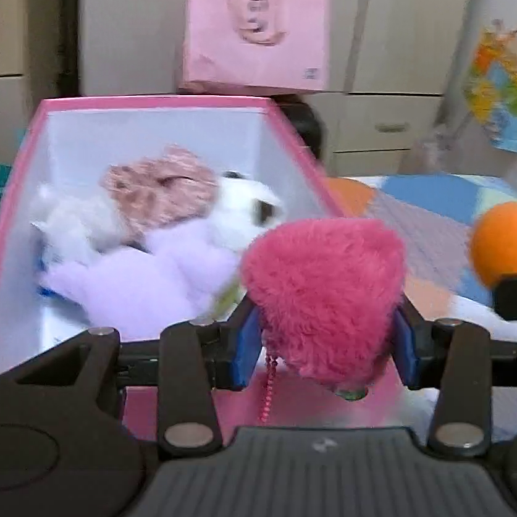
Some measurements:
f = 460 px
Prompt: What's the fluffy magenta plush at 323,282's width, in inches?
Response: 1.7

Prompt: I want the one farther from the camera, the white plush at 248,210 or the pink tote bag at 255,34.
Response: pink tote bag

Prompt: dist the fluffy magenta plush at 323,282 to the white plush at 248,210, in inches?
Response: 8.4

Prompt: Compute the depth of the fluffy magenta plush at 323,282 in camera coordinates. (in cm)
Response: 13.2

